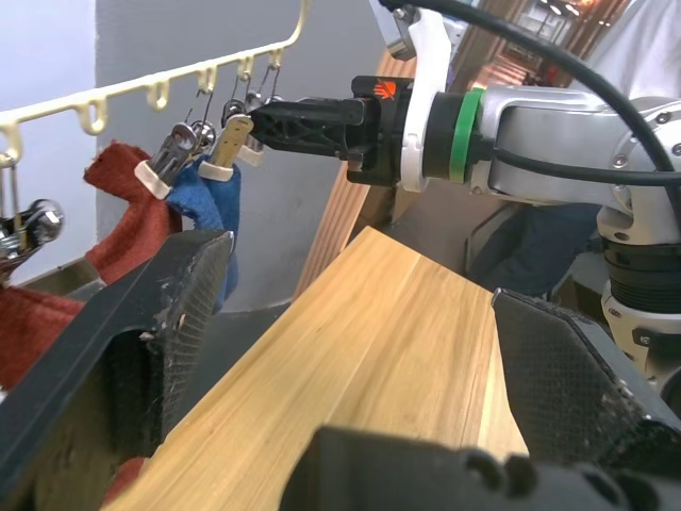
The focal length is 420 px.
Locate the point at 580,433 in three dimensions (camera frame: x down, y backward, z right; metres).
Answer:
(0.030, -0.070, 0.040)

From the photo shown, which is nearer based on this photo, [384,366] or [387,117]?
[387,117]

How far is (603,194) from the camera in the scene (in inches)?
8.07

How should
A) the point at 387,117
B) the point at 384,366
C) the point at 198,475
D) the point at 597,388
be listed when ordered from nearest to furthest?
the point at 597,388
the point at 387,117
the point at 198,475
the point at 384,366

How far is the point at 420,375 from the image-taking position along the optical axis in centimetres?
47.3

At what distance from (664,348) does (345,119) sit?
217 millimetres

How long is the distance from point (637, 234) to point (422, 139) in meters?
0.119

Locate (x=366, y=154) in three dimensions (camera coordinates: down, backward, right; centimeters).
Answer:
(-5.4, -22.5, 1.4)

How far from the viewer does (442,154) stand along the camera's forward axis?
21.4 centimetres

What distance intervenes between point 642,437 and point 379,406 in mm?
398

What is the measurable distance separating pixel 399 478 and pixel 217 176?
0.652 ft

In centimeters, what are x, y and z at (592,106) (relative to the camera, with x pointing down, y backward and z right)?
(-6.8, -18.8, 11.5)

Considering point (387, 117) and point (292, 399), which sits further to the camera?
point (292, 399)

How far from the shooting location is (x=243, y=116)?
216 millimetres

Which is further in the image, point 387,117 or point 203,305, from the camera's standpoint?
point 387,117

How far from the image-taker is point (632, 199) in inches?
7.83

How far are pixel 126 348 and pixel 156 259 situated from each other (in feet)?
0.063

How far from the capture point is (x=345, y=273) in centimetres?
59.6

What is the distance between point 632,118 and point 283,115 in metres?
0.161

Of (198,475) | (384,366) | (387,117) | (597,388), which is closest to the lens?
(597,388)

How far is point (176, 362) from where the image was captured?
67mm

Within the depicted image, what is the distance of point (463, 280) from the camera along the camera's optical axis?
0.606m

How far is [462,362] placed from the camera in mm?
491
